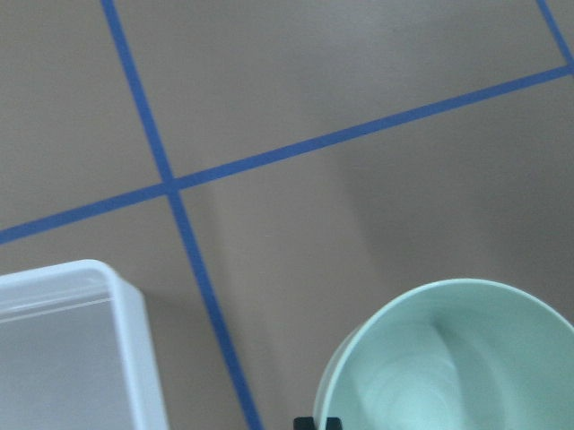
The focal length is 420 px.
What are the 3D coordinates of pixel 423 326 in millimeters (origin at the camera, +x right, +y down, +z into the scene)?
(72, 58, 220)

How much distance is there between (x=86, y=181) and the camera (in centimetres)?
32.2

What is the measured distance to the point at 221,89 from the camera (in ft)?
1.150

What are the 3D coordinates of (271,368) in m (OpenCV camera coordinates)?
(-0.012, 0.113, 0.312)

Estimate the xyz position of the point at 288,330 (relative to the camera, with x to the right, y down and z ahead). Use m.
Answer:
(0.001, 0.086, 0.319)

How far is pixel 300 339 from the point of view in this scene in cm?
31.9

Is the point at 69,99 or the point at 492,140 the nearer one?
the point at 69,99

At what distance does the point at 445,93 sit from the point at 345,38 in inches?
4.06

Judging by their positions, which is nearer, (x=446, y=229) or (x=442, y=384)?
(x=442, y=384)

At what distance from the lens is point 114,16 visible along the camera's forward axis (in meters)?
0.350

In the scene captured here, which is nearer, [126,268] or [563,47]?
[126,268]

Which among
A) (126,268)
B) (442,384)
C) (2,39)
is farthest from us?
(2,39)

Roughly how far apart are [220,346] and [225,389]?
0.031 m

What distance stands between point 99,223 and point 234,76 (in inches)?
6.41

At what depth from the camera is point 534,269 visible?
35.7cm

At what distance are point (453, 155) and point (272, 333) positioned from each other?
8.61 inches

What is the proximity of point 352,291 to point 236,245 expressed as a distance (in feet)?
0.323

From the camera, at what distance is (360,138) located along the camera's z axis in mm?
358

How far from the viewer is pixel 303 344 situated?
31.9cm

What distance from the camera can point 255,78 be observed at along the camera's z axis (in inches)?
14.04

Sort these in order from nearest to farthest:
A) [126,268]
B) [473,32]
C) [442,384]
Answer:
[442,384] → [126,268] → [473,32]

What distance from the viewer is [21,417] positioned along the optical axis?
0.284 meters

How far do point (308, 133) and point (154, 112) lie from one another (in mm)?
127
